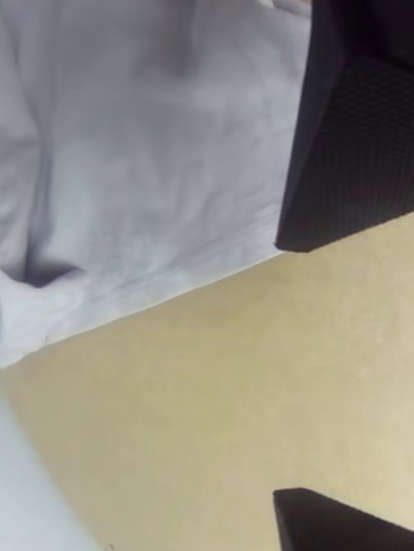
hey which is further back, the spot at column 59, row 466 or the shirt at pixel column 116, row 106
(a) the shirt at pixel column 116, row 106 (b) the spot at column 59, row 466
(b)
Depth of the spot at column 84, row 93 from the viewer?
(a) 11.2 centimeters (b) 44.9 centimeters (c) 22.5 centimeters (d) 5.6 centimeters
(c)
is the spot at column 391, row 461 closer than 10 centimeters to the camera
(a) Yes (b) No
(b)
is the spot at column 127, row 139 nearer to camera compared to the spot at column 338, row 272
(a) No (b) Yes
(a)
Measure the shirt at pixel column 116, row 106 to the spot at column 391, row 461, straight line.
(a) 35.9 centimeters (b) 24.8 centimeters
(b)
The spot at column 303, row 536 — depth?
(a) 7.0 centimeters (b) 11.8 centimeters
(a)
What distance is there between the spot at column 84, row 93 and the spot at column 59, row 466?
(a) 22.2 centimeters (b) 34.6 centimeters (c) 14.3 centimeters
(b)
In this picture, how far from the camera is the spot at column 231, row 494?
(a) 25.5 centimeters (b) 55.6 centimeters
(a)
